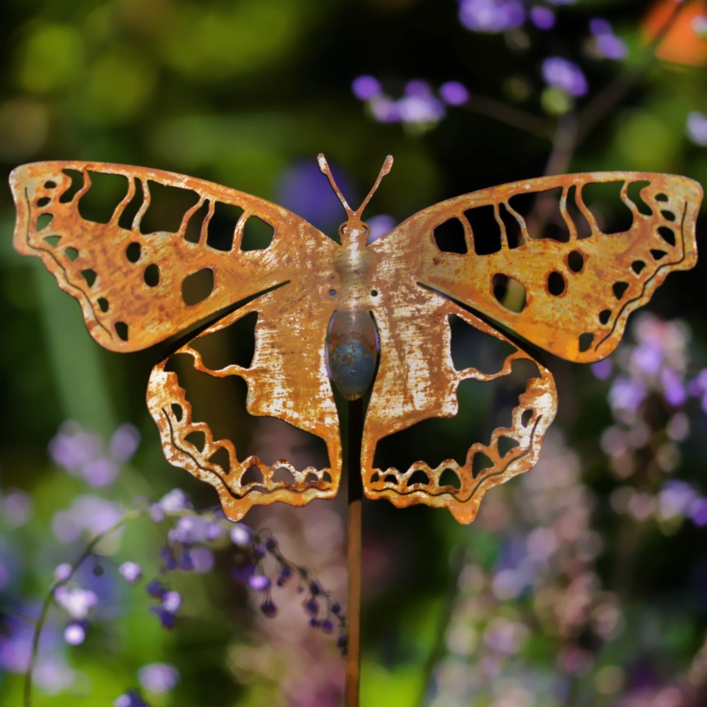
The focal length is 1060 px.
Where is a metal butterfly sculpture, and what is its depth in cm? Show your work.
Position in the image: (356, 313)
Edge pixels: (15, 244), (688, 268)
Apparent size = sqrt((688 - 15)^2 + (268 - 244)^2) = 673 px
Physical size: about 24.3 cm
Distance = focal length * physical size / apparent size = 1060 * 24.3 / 673 = 38.3 cm
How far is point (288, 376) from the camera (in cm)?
37.8
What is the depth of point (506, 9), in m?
0.546
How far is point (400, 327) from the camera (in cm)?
37.6
